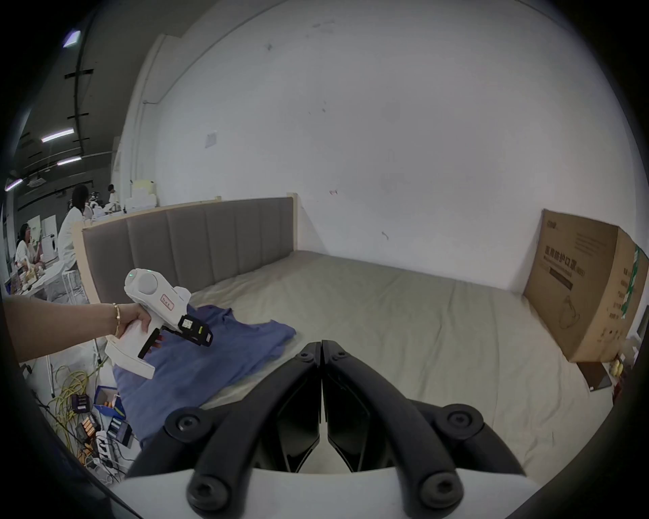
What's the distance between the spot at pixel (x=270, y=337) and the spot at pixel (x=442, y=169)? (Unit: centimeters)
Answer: 104.9 centimeters
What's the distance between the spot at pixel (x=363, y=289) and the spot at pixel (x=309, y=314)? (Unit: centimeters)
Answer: 27.9 centimeters
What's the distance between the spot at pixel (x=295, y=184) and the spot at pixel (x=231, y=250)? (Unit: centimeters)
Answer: 64.9 centimeters
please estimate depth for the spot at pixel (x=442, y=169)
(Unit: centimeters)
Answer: 79.0 centimeters
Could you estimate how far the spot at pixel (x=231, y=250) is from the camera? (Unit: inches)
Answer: 32.6 inches
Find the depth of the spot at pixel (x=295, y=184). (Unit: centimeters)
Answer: 121.6 centimeters
